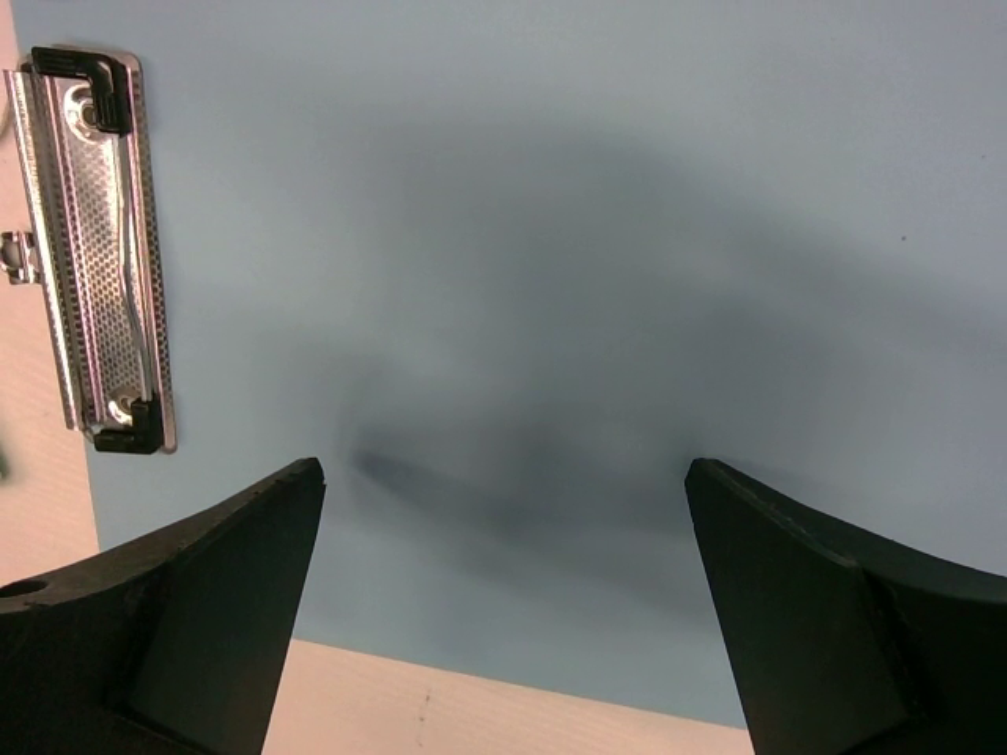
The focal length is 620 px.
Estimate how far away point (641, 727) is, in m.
0.18
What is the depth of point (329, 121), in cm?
13.5
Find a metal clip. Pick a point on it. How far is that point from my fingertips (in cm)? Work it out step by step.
Where the fingertips would meet: pixel (502, 479), depth ≈ 14.9 cm
Metal clip: pixel (95, 252), depth ≈ 14.9 cm
Forward = object depth − fingertip depth = 14.9 − 14.9 = 0.0 cm
Right of the fingertips ≈ -10.0 cm
Down from the fingertips ≈ -5.5 cm
Distance = √(forward² + right² + down²) = √(0.0² + (-10.0)² + (-5.5)²) = 11.4 cm
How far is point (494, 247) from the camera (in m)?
0.14
